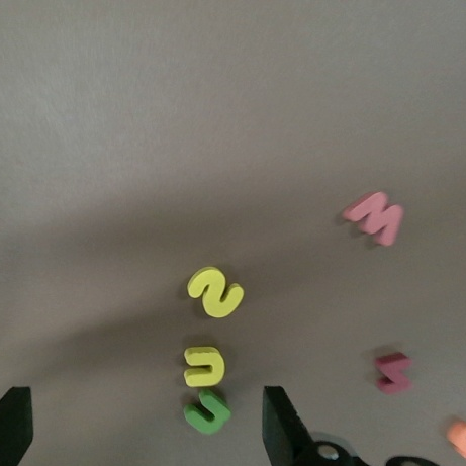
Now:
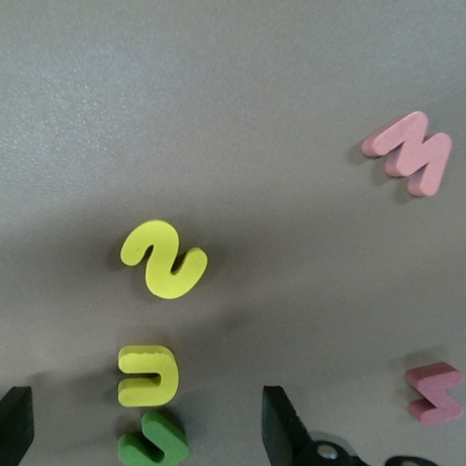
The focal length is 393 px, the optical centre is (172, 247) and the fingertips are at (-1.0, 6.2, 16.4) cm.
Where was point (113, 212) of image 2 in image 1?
[182, 263]
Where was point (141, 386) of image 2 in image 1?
[200, 373]
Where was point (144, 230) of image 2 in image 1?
[203, 275]
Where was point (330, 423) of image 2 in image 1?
[323, 395]
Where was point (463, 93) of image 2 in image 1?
[410, 176]
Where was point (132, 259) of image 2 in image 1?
[196, 294]
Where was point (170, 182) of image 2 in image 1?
[218, 243]
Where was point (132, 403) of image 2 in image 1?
[195, 384]
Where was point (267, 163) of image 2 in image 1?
[279, 227]
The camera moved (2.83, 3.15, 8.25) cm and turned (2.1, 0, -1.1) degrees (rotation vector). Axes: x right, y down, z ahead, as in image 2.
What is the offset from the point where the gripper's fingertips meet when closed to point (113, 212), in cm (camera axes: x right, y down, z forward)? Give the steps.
Match in image 1: (182, 263)
Lens distortion: small
Corrected for the turn = (182, 263) rotated by (-2.1, 0, 1.1) degrees = (182, 278)
Parallax in x = 182 − 113 = 69 px
Pixels from centre = 182 − 172 = 10 px
Depth = (focal length × move right − pixels from centre × move ahead) / parallax = (393 × 2.83 − 10 × 8.25) / 69 = (1112.19 − 82.5) / 69 = 1029.69 / 69 = 14.9 cm
Right of the camera = (x − centre x) × depth / focal length = (113 − 172) × 14.9 / 393 = -2.2 cm
Down from the camera = (y − centre y) × depth / focal length = (212 − 247) × 14.9 / 393 = -1.3 cm
From the fingertips = (right, down, depth) − fingertips = (-2.2, -1.3, 14.9) − (-1.0, 6.2, 16.4) = (-1.2, -7.5, -1.5) cm
Would the fingertips close on that exact spot? no
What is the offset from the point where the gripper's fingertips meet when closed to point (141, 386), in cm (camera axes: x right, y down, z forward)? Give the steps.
Match in image 1: (200, 373)
Lens distortion: small
Corrected for the turn = (200, 373) rotated by (-2.1, 0, 1.1) degrees = (198, 390)
Parallax in x = 198 − 141 = 57 px
Pixels from centre = 198 − 172 = 26 px
Depth = (focal length × move right − pixels from centre × move ahead) / parallax = (393 × 2.83 − 26 × 8.25) / 57 = (1112.19 − 214.5) / 57 = 897.69 / 57 = 15.7 cm
Right of the camera = (x − centre x) × depth / focal length = (141 − 172) × 15.7 / 393 = -1.2 cm
Down from the camera = (y − centre y) × depth / focal length = (386 − 247) × 15.7 / 393 = 5.6 cm
From the fingertips = (right, down, depth) − fingertips = (-1.2, 5.6, 15.7) − (-1.0, 6.2, 16.4) = (-0.2, -0.6, -0.7) cm
Would the fingertips close on that exact spot? yes
